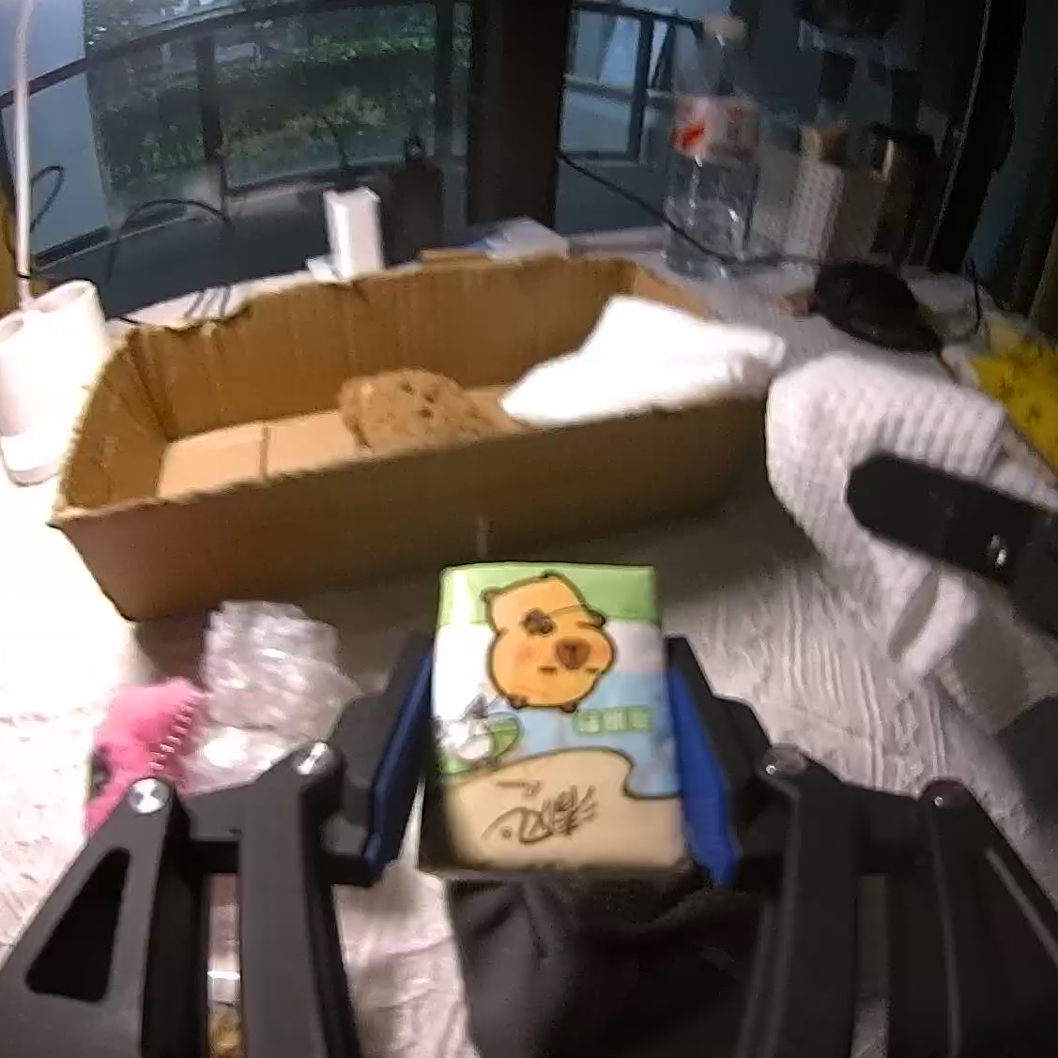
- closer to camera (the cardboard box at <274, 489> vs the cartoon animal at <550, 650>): the cartoon animal
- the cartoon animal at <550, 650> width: 2.3 centimetres
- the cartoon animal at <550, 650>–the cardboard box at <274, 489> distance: 9.4 centimetres
